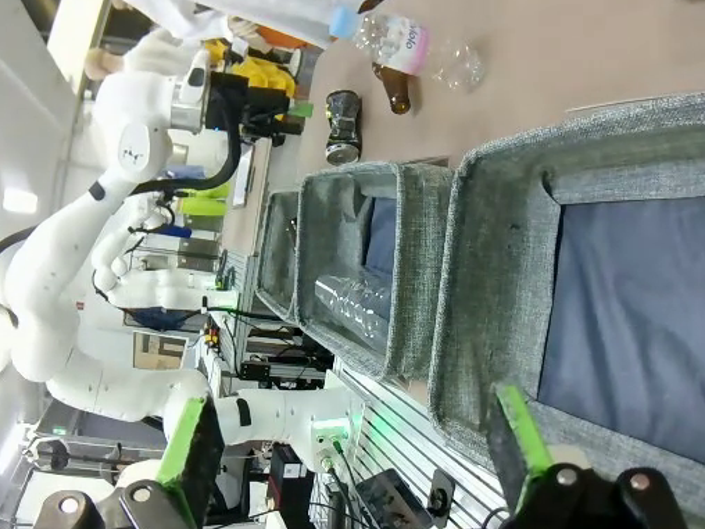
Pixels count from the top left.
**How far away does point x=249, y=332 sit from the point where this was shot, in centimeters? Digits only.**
246

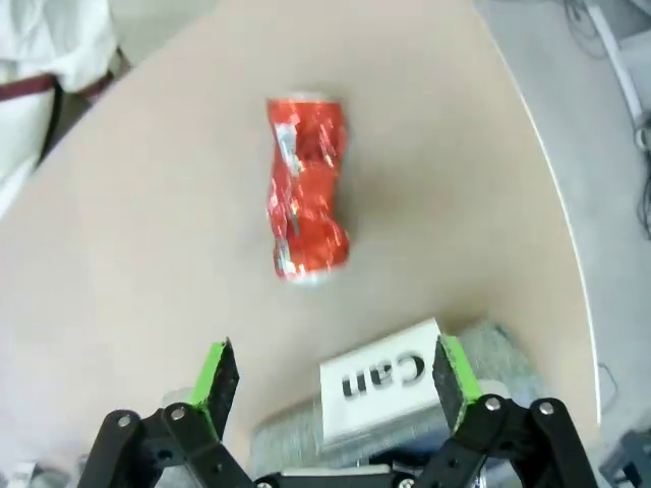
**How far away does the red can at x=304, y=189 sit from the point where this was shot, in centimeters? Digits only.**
24

